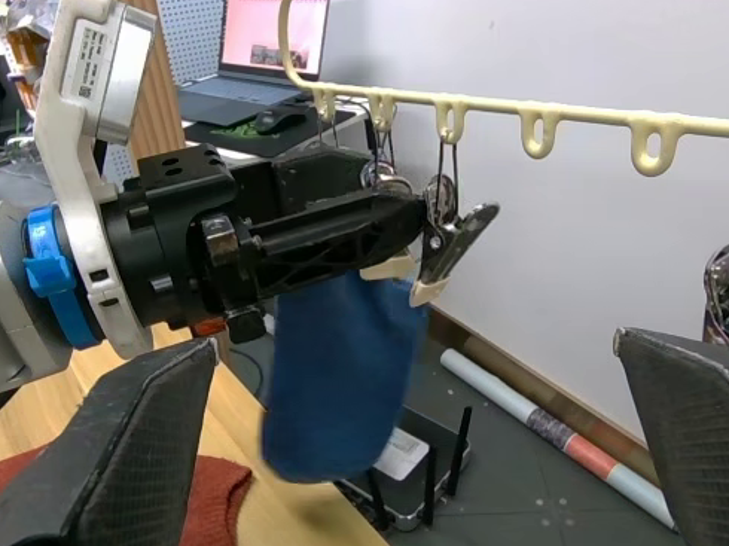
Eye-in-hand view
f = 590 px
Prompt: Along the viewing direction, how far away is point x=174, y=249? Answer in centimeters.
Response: Approximately 17.9 cm

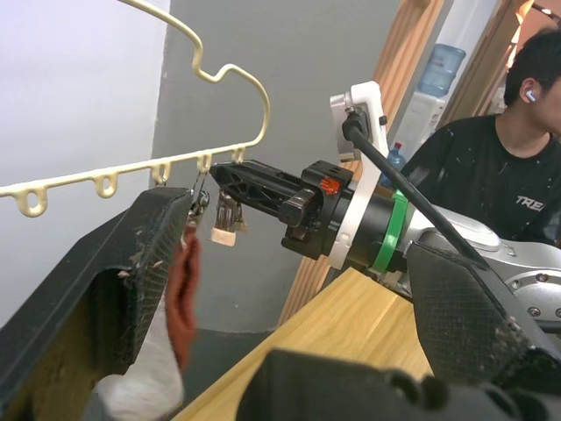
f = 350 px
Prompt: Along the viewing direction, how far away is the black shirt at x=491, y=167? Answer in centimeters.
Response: Approximately 90.5 cm

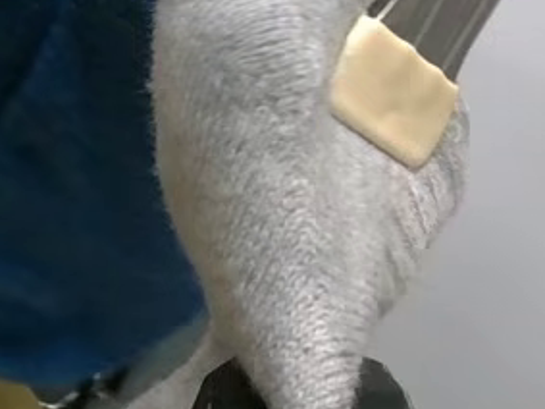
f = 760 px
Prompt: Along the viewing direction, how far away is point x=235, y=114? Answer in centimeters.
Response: Approximately 7.7 cm

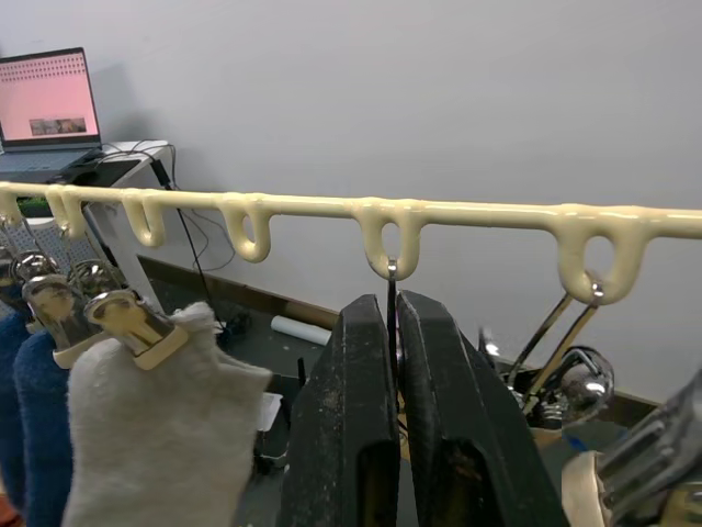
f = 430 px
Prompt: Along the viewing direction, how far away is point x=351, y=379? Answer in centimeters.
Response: Approximately 6.8 cm

